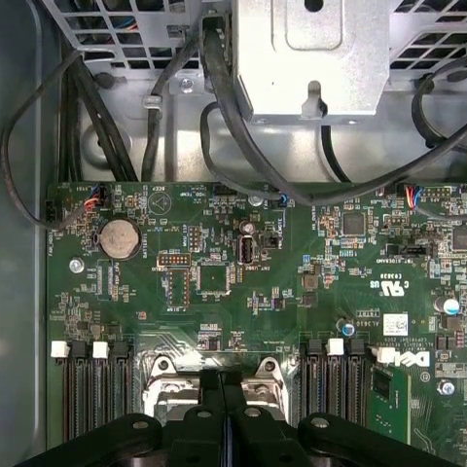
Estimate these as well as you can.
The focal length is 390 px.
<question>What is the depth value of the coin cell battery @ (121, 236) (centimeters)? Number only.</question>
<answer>19.8</answer>
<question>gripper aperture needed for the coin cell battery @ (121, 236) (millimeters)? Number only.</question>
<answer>22</answer>
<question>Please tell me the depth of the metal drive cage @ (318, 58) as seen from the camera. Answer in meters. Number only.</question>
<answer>0.122</answer>
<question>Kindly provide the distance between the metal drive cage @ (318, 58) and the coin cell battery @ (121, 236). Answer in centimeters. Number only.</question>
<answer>12.3</answer>
